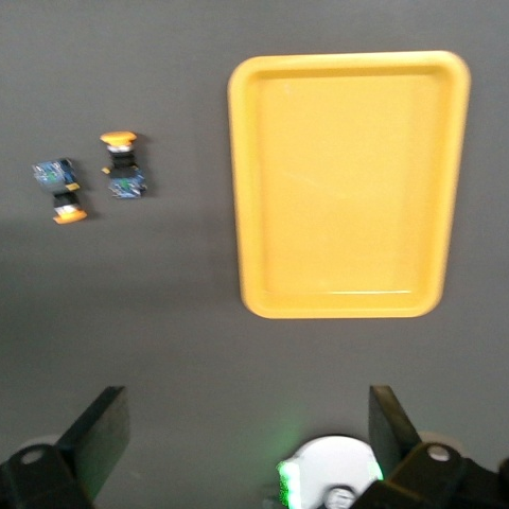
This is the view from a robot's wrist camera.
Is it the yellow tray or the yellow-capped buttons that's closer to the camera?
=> yellow tray
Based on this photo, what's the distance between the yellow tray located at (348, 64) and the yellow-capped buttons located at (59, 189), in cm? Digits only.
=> 38.8
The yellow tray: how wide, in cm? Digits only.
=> 27.1
